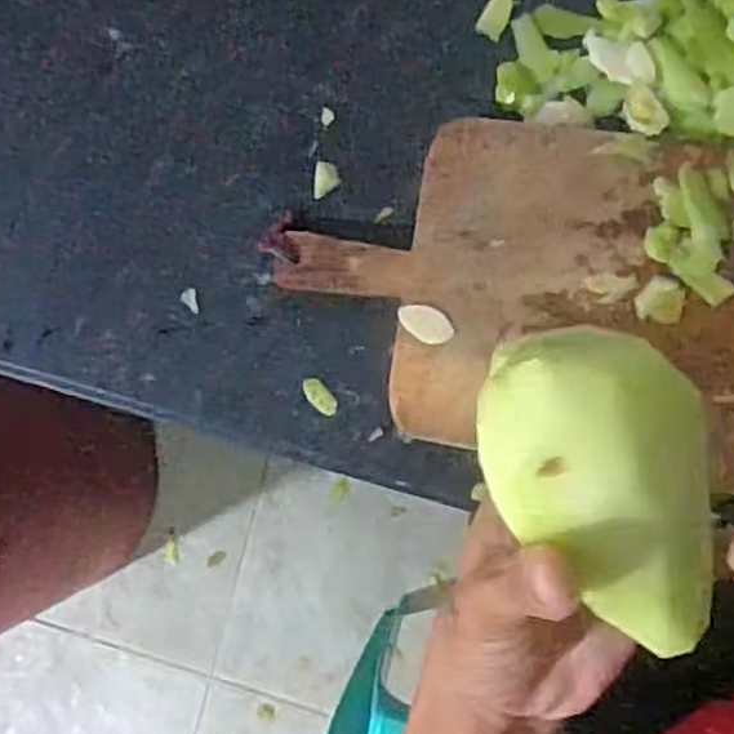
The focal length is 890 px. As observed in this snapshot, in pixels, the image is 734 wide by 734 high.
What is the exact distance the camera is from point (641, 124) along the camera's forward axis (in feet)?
2.05

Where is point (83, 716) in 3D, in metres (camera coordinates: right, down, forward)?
(-0.454, 0.561, 1.460)

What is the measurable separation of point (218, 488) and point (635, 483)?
120.6cm

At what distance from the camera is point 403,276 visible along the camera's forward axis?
63.8cm

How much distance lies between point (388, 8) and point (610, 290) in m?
0.28

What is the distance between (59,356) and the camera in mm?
706

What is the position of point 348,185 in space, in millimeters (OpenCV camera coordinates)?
(-13, -138, 671)

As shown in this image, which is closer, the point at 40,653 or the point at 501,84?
the point at 501,84

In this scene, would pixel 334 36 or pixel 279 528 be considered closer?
pixel 334 36

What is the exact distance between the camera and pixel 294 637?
1.43 metres

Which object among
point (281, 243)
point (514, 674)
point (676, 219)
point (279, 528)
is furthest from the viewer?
point (279, 528)

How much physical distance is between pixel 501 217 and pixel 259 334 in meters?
0.20

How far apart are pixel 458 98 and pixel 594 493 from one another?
461 mm

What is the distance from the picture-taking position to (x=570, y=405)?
267 millimetres

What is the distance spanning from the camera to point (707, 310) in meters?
0.59

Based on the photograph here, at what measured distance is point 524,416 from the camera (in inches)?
10.74

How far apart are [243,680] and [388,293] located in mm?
984

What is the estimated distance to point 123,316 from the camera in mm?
700

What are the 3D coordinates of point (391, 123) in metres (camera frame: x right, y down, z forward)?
(0.019, -0.185, 0.672)

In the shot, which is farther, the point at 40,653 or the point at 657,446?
the point at 40,653

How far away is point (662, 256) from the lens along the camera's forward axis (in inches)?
23.77

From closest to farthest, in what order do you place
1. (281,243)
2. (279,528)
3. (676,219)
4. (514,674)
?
1. (514,674)
2. (676,219)
3. (281,243)
4. (279,528)

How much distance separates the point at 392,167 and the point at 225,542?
2.981ft
